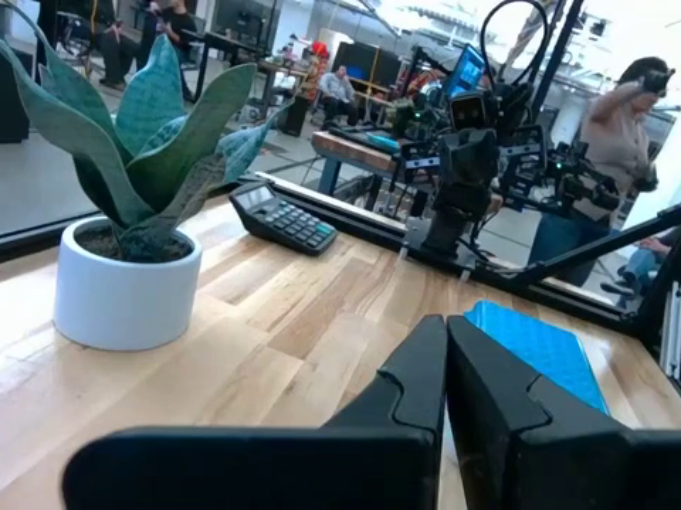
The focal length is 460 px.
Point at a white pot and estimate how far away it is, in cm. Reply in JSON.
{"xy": [121, 299], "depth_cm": 33.4}
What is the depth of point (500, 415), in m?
0.065
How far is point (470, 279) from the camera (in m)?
0.770
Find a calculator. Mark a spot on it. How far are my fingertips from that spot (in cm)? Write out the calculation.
Where the fingertips would meet: at (453, 339), depth: about 11.0 cm
Calculator: at (275, 220), depth: about 66.2 cm
Forward = object depth - fingertip depth = 66.2 - 11.0 = 55.2 cm
Right of the fingertips: about -20.4 cm
Down from the fingertips: about -7.6 cm
Straight-line distance = sqrt(forward^2 + right^2 + down^2) = sqrt(55.2^2 + (-20.4)^2 + (-7.6)^2) = 59.3 cm
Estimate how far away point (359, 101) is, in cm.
468.1
